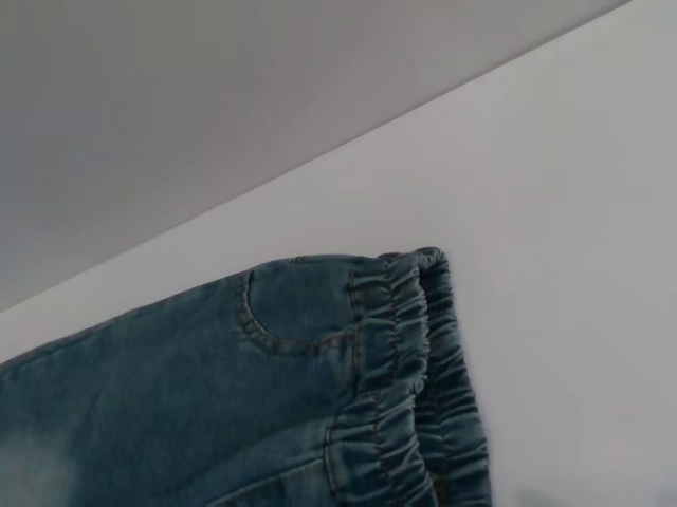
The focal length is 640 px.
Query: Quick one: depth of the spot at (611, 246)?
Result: ~360mm
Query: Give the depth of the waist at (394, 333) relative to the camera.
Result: ~381mm
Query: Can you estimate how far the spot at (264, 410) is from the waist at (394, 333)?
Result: ~100mm
